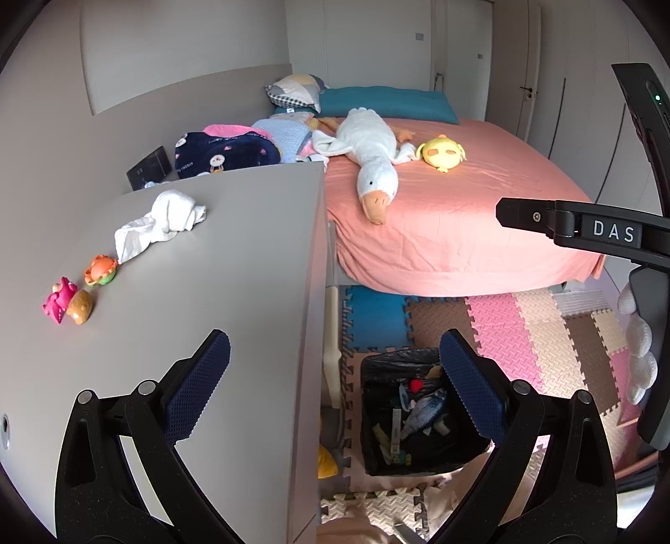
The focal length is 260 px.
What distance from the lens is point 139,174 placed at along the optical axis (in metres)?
0.492

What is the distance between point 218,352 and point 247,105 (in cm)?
149.3

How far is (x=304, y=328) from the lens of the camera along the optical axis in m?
0.202

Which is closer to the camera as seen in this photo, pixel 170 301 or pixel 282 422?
pixel 282 422

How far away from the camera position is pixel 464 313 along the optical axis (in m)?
1.029

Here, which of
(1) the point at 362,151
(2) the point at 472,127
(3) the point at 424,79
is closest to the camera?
(1) the point at 362,151

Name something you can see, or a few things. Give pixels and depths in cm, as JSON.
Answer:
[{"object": "crumpled white cloth", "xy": [163, 222], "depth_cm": 26.2}, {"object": "black bag", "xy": [393, 359], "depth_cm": 70.8}, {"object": "grey dresser", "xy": [209, 293], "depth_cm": 22.5}, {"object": "toy fish", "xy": [422, 412], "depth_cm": 71.5}]

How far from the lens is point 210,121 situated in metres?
0.819

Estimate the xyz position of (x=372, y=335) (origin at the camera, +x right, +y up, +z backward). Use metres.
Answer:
(0.147, -0.277, -1.011)

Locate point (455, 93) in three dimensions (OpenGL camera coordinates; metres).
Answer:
(1.902, 2.759, -3.138)

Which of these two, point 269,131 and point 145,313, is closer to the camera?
point 145,313

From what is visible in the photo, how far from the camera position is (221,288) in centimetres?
22.9

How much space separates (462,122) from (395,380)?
1.974 metres

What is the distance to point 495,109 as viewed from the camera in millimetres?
2313

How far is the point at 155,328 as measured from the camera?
19.6 cm

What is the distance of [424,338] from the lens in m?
0.964

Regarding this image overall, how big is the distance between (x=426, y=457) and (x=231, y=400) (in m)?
0.773

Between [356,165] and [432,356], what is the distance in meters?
0.776
